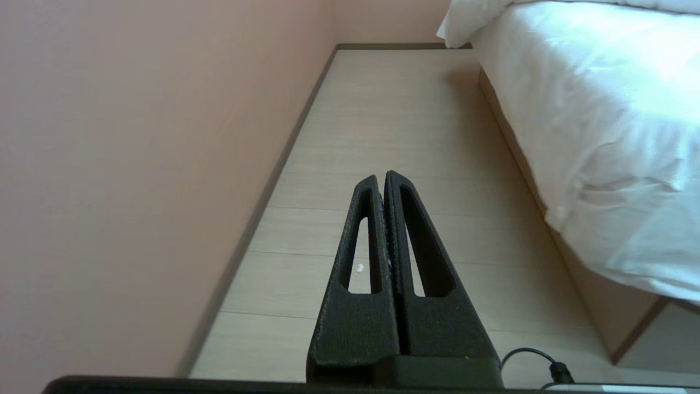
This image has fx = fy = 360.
> how far away is the surface at 618,326 from the surface at 33,243
Round it. Answer in a sentence.
The distance of the surface at 33,243 from the surface at 618,326 is about 38 in.
> For the surface at 511,336 and the surface at 613,207, whose distance to the camera is larger? Answer in a sentence.
Of the surface at 511,336 and the surface at 613,207, the more distant from the viewpoint is the surface at 511,336.
> Can you measure the surface at 453,191 to the surface at 503,253? Round it. Answer in a sentence.
The distance of the surface at 453,191 from the surface at 503,253 is about 11 in.
> nearer the camera? the surface at 33,243 or the surface at 453,191
Answer in a sentence.
From the camera's viewpoint, the closer of the surface at 33,243 and the surface at 453,191 is the surface at 33,243.
> Which is the far one, the surface at 322,230 or the surface at 618,326? Answer in a sentence.
Of the surface at 322,230 and the surface at 618,326, the one farther from the camera is the surface at 322,230.
> Please report the distance between the lens and the surface at 503,253. Round it. Use a full sentence.
The camera's distance to the surface at 503,253 comes out to 38 in.
> Let me check the distance from the surface at 511,336 to the surface at 322,230. Round it. Answer in a sentence.
The real-world distance between the surface at 511,336 and the surface at 322,230 is approximately 22 in.
